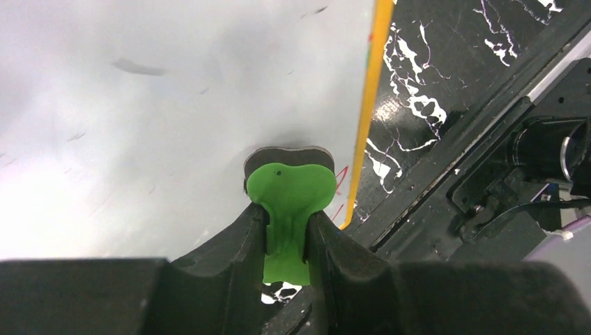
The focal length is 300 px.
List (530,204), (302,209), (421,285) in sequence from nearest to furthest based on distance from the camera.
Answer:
1. (421,285)
2. (302,209)
3. (530,204)

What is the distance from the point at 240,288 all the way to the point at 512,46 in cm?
36.3

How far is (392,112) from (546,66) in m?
0.169

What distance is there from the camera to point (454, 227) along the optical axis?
319 millimetres

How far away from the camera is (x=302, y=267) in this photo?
5.43 inches

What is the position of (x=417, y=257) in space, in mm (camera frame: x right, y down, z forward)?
(137, 93, 321)

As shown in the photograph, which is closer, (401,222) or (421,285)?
(421,285)

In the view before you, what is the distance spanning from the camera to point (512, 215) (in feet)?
1.029

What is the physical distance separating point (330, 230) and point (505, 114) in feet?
1.004

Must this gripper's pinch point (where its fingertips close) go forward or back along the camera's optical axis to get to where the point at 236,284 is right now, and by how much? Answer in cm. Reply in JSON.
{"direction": "back", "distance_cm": 8.2}

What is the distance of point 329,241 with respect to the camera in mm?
92

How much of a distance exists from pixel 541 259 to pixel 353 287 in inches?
15.66

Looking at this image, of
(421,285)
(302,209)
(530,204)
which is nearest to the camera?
(421,285)

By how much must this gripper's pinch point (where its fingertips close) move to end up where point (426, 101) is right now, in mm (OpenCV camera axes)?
(139, -87, 151)

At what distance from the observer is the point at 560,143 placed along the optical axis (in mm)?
255

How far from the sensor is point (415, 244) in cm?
31.9

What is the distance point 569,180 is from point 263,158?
274 millimetres

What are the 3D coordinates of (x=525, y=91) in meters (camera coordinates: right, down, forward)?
(0.243, -0.081, 0.308)

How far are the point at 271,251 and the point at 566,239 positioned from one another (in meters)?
0.369

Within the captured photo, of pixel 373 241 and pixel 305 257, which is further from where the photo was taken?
pixel 373 241

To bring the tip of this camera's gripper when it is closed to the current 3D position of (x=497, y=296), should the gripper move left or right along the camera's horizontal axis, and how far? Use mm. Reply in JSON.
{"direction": "right", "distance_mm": 24}

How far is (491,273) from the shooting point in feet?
0.105

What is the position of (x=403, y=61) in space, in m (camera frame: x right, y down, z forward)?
(0.111, -0.107, 0.294)

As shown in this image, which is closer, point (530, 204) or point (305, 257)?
point (305, 257)

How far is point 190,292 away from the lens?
4.5cm

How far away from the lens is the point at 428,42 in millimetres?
294

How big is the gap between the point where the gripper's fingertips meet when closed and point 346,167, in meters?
0.056
